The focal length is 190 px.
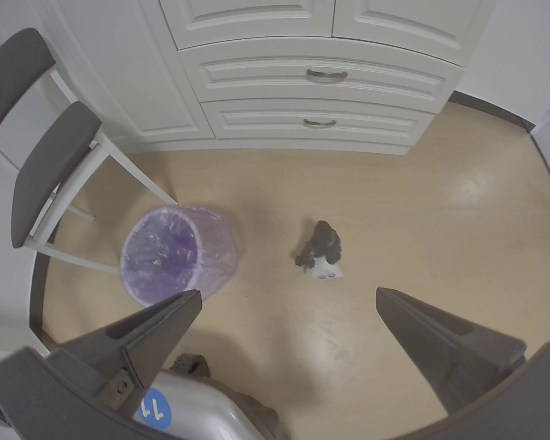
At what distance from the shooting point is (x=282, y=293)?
57.0cm

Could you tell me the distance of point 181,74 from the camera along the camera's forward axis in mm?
426

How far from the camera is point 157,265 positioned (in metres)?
0.453

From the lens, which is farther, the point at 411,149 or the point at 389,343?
the point at 411,149

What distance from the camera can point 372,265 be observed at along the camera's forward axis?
0.569m

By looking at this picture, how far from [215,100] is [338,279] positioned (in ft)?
2.247

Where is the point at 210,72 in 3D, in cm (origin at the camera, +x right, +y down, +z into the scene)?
(-18.5, -40.2, 42.2)

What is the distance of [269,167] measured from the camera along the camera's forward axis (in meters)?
0.726

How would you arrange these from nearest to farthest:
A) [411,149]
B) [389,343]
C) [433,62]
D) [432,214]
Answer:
[433,62] < [389,343] < [432,214] < [411,149]

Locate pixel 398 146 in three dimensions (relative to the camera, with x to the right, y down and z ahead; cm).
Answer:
(49.3, -28.6, 63.6)

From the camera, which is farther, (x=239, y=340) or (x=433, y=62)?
(x=239, y=340)

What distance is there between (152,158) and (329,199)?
0.836m

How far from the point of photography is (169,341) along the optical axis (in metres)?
0.069

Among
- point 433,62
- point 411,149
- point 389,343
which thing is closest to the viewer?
point 433,62

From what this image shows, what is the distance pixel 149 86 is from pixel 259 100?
371 millimetres

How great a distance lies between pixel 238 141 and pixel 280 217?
1.163 ft

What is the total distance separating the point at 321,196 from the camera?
66.7 cm

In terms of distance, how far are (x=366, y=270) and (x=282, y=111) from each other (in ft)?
1.903

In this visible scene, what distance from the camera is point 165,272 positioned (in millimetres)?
412

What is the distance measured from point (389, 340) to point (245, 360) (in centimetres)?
44.2

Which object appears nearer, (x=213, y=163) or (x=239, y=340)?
(x=239, y=340)

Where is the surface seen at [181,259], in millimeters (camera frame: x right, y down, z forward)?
(-261, 115, 506)

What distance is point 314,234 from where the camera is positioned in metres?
0.480
